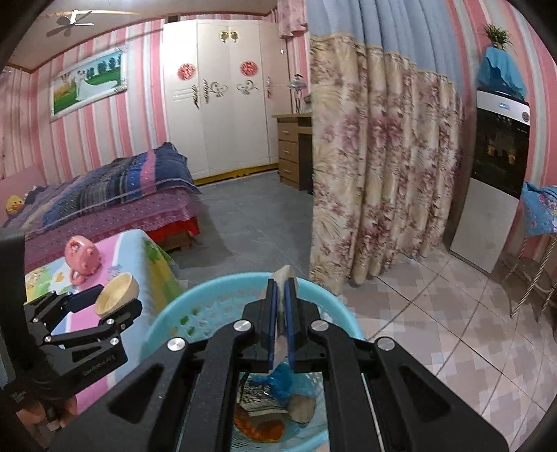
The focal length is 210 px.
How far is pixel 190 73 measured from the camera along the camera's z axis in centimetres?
177.6

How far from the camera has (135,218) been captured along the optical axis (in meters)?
0.962

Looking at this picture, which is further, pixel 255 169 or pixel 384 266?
pixel 255 169

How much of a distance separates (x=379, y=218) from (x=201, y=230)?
118.1 centimetres

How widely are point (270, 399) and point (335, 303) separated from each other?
0.218 m

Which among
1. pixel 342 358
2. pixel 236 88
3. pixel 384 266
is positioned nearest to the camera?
pixel 342 358

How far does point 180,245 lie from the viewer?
1192mm

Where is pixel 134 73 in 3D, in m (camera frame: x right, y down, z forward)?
(-1.923, -2.068, 1.790)

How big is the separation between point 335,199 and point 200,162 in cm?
210.2

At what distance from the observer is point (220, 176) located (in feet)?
8.130

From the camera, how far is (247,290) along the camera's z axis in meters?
0.301

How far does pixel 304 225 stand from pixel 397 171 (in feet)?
2.814

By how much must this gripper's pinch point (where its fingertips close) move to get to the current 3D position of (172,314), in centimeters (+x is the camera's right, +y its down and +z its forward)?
(-13.9, 7.6, 10.8)

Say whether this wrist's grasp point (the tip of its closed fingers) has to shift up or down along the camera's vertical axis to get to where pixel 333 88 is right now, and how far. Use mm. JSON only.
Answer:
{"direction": "up", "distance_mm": 422}

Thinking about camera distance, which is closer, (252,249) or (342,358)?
(342,358)

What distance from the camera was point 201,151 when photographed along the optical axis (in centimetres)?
224.8

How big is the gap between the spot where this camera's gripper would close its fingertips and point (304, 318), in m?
0.046

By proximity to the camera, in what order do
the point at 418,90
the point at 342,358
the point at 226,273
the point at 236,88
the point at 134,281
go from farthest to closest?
the point at 236,88 > the point at 226,273 > the point at 418,90 > the point at 134,281 > the point at 342,358

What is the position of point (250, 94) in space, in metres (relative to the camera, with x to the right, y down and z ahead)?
(-0.349, -1.617, 2.209)

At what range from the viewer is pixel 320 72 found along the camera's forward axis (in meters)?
0.480

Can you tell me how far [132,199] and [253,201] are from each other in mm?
1098

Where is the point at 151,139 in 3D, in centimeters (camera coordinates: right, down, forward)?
(-173.8, -121.3, 235.8)

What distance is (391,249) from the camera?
2.755 ft

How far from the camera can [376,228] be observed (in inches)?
28.67

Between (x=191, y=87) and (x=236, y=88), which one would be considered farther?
(x=236, y=88)

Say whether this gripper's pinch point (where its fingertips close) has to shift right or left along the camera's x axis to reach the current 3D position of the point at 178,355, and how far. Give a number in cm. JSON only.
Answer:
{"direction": "left", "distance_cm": 3.3}

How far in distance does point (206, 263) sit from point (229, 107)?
1.915 metres
